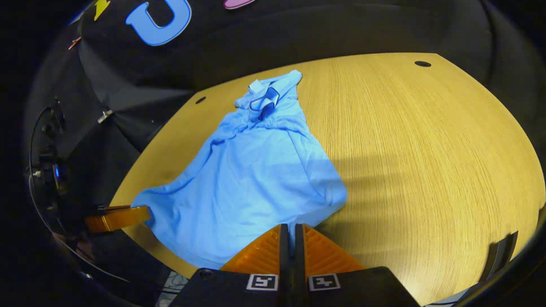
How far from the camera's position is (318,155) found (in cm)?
24.6

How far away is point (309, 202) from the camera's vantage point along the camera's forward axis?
0.203m

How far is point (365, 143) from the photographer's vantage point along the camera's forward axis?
0.777 feet

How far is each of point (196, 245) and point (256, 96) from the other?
327mm

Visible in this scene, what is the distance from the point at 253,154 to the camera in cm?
29.9

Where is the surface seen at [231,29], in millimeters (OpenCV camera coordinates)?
(-154, -475, 467)

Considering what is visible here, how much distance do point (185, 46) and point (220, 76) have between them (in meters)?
0.220

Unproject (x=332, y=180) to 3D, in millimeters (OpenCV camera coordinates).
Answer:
(72, 38, 211)

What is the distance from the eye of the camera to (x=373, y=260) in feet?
0.419

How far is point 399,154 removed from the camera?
0.654ft

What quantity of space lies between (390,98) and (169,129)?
685mm

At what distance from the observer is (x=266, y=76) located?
58.3 cm

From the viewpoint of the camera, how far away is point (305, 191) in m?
0.215

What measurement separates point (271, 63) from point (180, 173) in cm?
52.4

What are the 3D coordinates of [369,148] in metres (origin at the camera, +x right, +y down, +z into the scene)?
(0.135, -0.007, 0.228)

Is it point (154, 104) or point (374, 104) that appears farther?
point (154, 104)

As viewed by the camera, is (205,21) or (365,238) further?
(205,21)

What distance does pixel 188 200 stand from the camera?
27.2cm

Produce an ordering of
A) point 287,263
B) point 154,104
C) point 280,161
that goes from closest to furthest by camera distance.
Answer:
1. point 287,263
2. point 280,161
3. point 154,104

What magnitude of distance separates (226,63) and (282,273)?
73.2 cm

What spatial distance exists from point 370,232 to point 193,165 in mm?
321

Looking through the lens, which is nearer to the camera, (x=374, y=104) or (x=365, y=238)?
(x=365, y=238)

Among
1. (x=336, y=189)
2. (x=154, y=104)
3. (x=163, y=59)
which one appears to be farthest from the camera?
(x=154, y=104)
